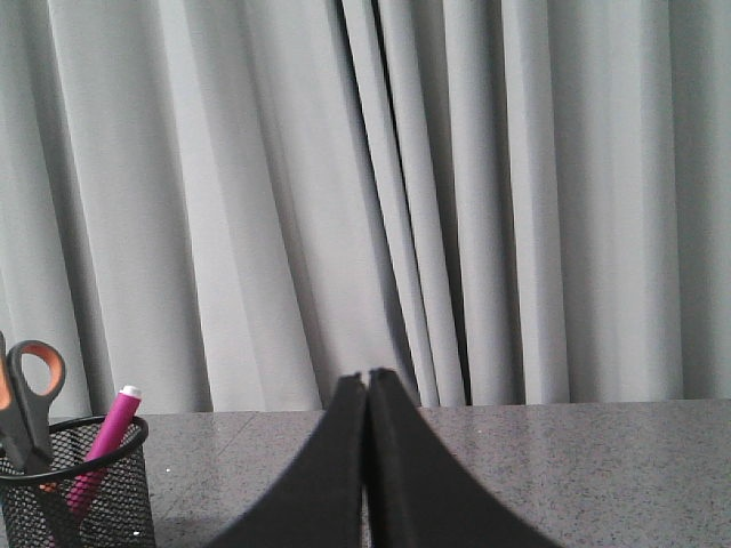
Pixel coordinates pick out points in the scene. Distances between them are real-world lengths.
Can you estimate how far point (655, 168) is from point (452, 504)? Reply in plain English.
The direct distance between point (452, 504) and point (655, 168) works out to 57.4cm.

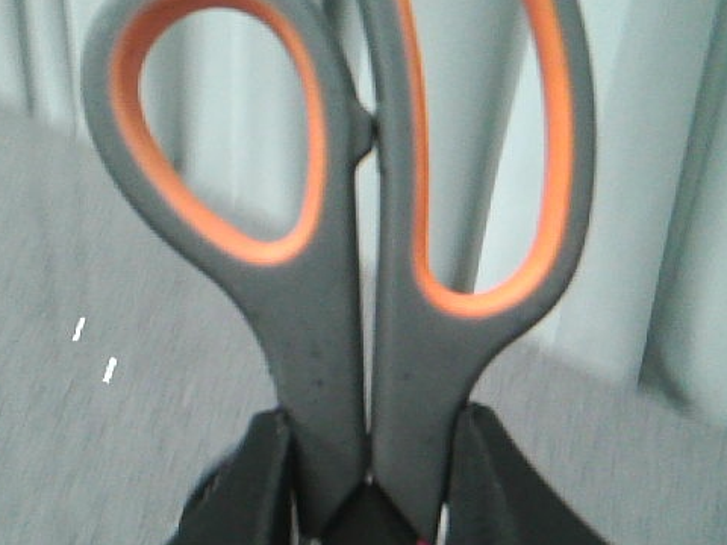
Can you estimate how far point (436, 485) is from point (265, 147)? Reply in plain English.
The direct distance between point (265, 147) and point (436, 485) works out to 52.4cm.

